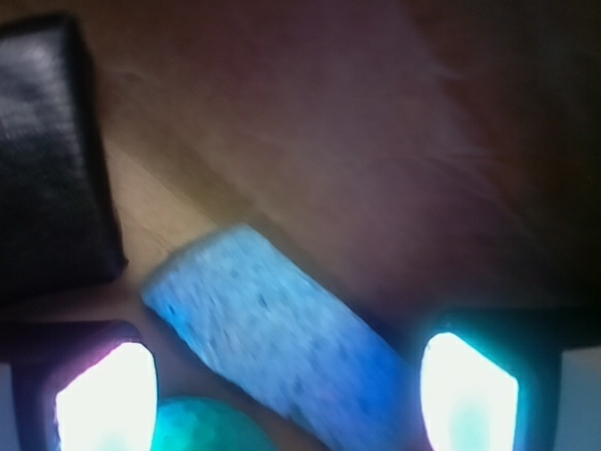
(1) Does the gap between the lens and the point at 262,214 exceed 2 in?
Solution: Yes.
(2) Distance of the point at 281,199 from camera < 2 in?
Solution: No.
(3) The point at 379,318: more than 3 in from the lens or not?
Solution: Yes.
